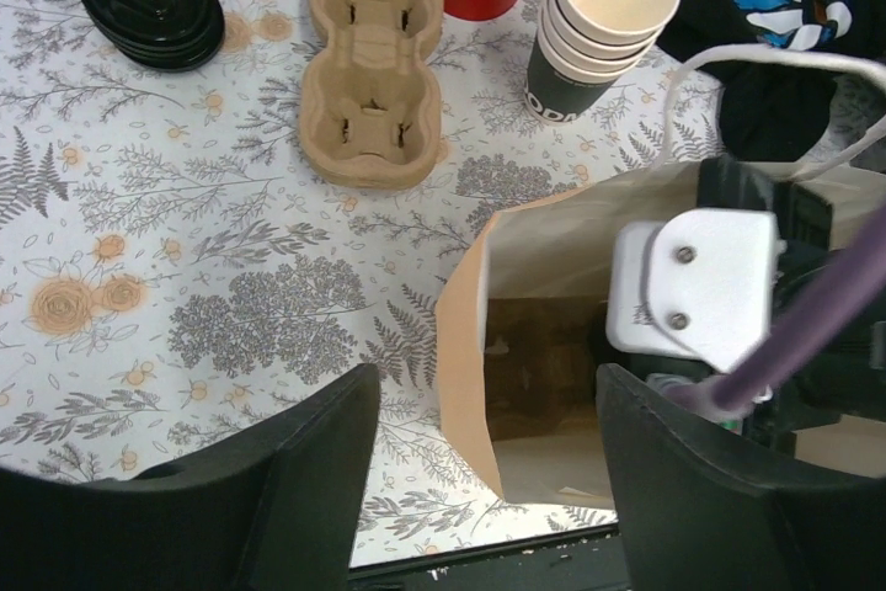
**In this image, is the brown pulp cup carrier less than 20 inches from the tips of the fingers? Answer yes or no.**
Yes

